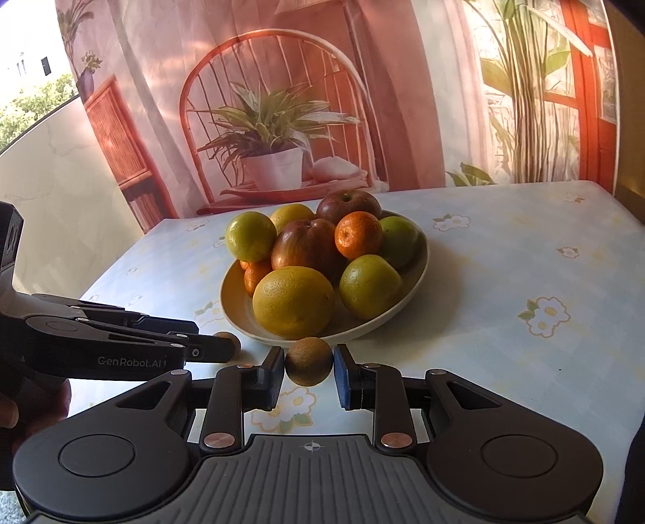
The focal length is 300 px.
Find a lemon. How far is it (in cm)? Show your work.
Location: (294, 297)
Edges: (252, 302), (334, 302)
Size in the image = 334 - 252 = 82 px
True size ~ 6.1 cm
Distance from the camera = focal length * true size / size in the image = 300 * 6.1 / 82 = 22.3 cm
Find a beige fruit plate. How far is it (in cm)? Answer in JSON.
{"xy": [242, 323], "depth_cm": 25.4}
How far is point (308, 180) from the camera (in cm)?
59.3
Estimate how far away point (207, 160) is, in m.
0.638
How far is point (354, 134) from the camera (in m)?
0.508
